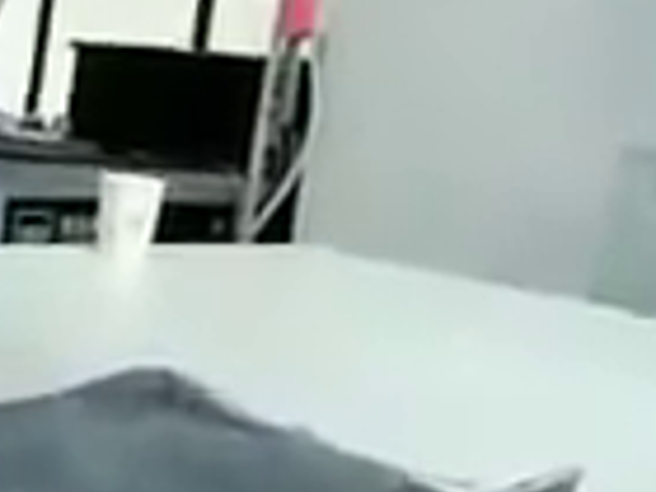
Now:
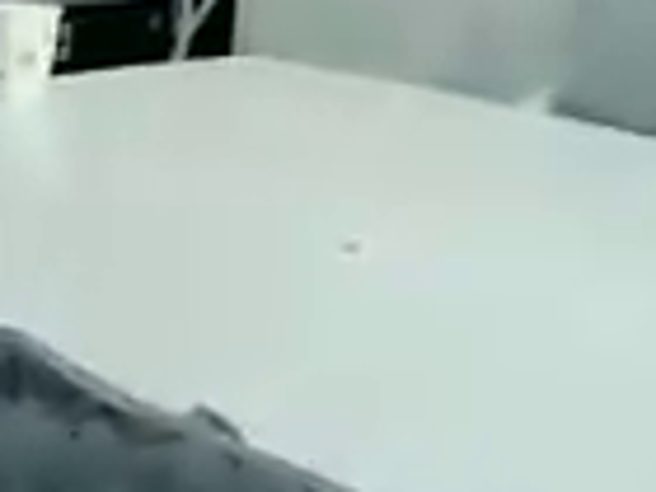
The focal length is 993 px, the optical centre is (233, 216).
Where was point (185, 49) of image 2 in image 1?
[251, 244]
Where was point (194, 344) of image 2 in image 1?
[290, 404]
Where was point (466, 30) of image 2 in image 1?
[508, 241]
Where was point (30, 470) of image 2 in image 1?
[189, 443]
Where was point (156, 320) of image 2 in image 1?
[260, 391]
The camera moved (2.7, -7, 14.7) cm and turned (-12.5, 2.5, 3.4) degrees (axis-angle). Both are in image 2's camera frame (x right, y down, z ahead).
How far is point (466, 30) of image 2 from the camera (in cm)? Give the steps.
Match in image 1: (508, 241)
Lens distortion: too large to triangulate
Depth ≈ 266.4 cm
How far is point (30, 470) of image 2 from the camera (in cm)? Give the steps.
Match in image 1: (189, 443)
Lens distortion: too large to triangulate
Depth ≈ 28.8 cm
